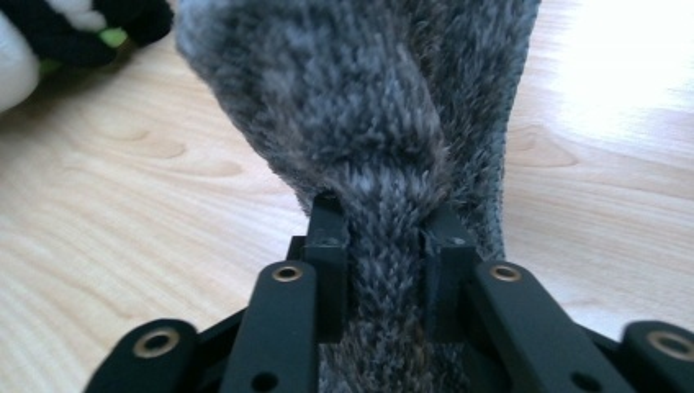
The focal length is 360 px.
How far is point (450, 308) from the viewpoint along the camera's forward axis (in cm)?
7.7

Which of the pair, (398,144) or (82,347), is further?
(82,347)

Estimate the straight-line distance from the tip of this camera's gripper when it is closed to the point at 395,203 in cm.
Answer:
3.3

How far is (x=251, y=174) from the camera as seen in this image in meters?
0.207

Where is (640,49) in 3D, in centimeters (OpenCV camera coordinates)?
(15.5, -7.7, 18.6)

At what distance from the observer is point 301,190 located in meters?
0.095

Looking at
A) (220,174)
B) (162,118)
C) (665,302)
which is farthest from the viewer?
(162,118)

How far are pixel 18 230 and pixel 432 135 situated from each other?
28.0 centimetres

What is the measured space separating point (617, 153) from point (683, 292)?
2.49 inches

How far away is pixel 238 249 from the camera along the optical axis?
183 millimetres

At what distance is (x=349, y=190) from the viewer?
3.21 inches

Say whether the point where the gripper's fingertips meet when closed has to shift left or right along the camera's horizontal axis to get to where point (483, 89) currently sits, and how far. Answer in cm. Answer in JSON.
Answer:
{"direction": "right", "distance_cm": 2.5}

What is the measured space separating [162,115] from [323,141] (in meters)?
0.225

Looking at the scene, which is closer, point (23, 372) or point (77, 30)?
point (23, 372)

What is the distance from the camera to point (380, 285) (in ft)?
0.266

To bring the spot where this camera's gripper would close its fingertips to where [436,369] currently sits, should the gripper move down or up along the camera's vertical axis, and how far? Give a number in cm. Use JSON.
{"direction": "down", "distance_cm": 3.8}

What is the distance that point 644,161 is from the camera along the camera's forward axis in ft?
0.511

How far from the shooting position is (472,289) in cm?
7.0

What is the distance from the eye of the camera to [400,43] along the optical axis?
0.073 meters

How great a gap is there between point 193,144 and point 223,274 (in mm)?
99

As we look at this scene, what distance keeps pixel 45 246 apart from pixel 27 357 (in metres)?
0.068

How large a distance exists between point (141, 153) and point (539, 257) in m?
0.245

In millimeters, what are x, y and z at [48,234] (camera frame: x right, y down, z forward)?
(-187, 24, 222)

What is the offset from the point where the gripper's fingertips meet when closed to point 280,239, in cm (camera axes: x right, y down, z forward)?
(-4.2, 1.5, 6.7)

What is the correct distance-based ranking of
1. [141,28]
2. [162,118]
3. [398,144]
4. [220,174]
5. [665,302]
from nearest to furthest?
[398,144], [665,302], [220,174], [162,118], [141,28]

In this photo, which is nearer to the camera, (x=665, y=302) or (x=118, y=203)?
(x=665, y=302)

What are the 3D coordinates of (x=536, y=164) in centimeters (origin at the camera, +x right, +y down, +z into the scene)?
(9.0, -1.5, 16.7)
